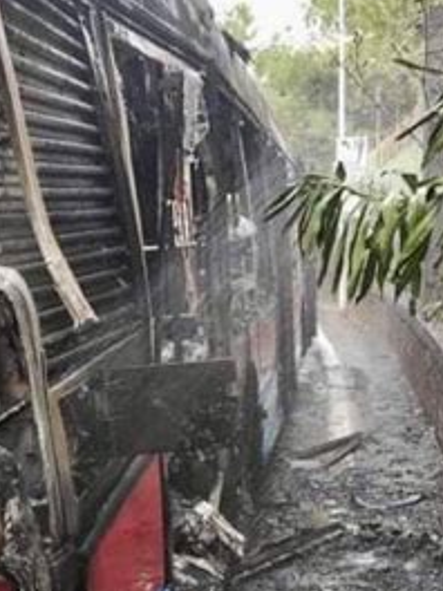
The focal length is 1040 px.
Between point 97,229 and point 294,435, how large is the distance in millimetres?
6367

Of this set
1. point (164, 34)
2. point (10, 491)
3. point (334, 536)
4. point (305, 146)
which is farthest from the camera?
point (305, 146)

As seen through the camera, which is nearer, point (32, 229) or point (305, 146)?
point (32, 229)

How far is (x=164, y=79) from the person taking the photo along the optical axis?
4.22 m

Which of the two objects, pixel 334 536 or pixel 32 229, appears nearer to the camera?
pixel 32 229

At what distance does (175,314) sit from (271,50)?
143 ft

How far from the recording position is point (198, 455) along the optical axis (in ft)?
18.0

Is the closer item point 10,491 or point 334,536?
point 10,491

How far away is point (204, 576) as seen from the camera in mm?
4804

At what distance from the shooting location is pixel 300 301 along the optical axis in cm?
1198

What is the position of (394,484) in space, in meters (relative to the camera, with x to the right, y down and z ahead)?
(1.28, 1.40, 7.68)

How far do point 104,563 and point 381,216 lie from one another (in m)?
1.11

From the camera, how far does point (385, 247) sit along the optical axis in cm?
257

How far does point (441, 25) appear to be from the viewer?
673 inches

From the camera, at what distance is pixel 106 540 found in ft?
8.60

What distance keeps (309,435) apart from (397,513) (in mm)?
2565

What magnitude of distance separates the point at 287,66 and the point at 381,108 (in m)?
10.8

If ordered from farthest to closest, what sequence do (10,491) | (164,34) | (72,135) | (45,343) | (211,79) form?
(211,79) > (164,34) > (72,135) > (45,343) > (10,491)

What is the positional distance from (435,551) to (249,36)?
43.9 metres

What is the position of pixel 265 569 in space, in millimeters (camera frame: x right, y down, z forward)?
(254, 1569, 5846)

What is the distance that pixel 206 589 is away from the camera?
4668 millimetres

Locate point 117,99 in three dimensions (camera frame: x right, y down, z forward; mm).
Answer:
(-348, -640, 3497)

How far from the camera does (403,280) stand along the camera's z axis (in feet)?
8.62
